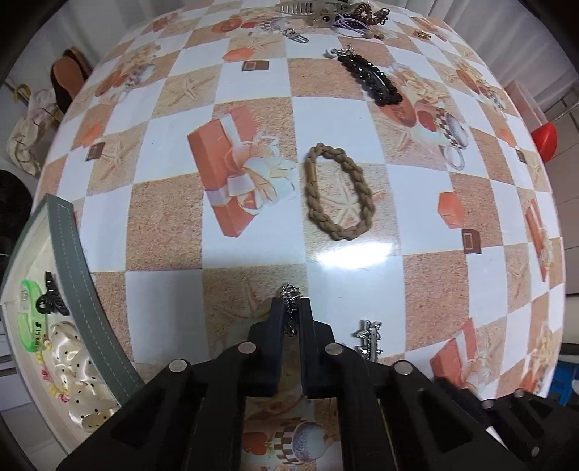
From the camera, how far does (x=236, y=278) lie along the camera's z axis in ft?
0.42

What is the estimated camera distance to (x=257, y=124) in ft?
0.48

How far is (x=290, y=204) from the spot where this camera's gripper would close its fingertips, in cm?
6.2

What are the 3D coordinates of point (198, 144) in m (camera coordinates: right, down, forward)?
(-0.069, -0.076, 0.142)

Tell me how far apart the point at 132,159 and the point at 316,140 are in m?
0.15

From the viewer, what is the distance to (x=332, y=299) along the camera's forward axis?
12.9 centimetres

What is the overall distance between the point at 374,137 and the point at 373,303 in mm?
120

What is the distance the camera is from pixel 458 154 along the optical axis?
5.95 inches

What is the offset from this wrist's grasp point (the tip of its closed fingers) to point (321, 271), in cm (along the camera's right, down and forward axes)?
(1.8, -2.0, 0.1)

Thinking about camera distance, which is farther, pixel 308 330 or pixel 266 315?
pixel 266 315

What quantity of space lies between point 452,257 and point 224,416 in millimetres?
170

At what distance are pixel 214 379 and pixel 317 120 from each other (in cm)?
17.1

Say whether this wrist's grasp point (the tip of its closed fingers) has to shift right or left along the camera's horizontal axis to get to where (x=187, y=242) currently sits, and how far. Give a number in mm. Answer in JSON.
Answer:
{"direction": "left", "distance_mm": 66}

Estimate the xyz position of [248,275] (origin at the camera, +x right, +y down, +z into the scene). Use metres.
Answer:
(-0.026, 0.016, 0.130)

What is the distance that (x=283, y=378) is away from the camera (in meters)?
0.12

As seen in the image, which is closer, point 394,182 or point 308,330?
point 308,330

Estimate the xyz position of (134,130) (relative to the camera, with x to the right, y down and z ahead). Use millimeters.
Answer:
(-142, -105, 144)

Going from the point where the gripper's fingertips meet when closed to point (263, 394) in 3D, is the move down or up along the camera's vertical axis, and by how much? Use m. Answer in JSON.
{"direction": "down", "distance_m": 0.017}

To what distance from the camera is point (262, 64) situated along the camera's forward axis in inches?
6.25

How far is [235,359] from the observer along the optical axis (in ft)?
0.24

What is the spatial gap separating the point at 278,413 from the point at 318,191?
0.15 m

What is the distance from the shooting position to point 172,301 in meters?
0.12

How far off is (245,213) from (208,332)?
0.08 m

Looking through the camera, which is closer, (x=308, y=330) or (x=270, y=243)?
(x=308, y=330)

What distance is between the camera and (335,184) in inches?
5.52
